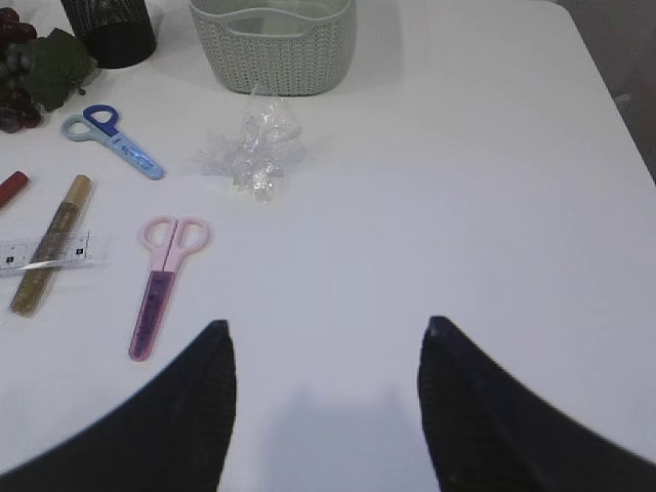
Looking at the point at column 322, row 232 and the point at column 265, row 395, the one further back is the point at column 322, row 232.
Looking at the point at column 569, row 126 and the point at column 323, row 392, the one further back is the point at column 569, row 126.
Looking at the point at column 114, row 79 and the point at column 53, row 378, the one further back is the point at column 114, row 79.
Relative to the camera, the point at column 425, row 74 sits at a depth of 547 mm.
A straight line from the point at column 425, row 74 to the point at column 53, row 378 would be 444 mm long.
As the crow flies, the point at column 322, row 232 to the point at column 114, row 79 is 296 mm.
